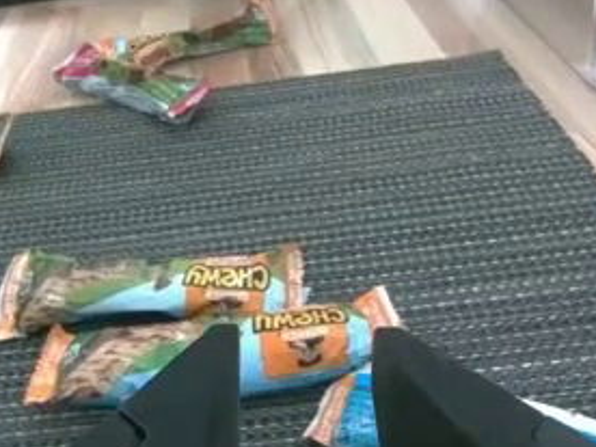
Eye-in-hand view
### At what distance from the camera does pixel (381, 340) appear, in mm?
approx. 104 millimetres

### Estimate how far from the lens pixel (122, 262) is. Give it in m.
approx. 0.292 metres

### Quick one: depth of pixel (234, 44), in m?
approx. 0.528 metres

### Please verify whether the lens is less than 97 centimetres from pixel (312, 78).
yes

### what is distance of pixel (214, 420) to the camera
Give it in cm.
approx. 7.6 centimetres

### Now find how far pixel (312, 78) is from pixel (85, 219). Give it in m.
approx. 0.191 metres

